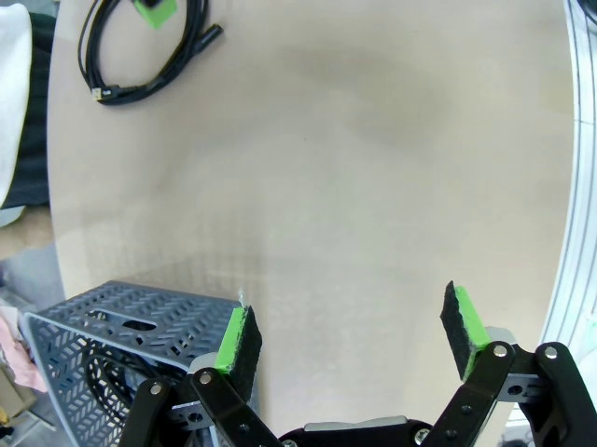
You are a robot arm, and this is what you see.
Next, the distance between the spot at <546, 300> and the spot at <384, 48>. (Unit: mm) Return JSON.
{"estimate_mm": 284}
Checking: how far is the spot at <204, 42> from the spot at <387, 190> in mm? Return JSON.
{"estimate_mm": 213}
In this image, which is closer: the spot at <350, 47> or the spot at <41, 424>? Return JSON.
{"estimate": "spot at <350, 47>"}
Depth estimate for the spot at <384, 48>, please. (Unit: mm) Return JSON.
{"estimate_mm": 254}
